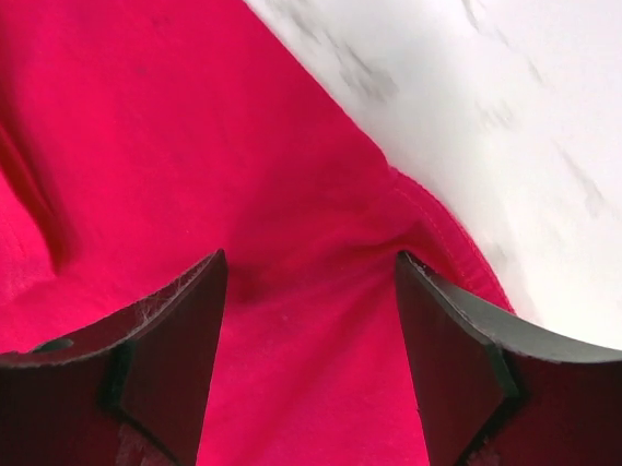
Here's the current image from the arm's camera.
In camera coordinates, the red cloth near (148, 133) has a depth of 15.6 cm.
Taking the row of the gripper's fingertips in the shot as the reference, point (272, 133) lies above it.
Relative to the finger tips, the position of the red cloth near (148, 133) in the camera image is higher.
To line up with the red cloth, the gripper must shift left.
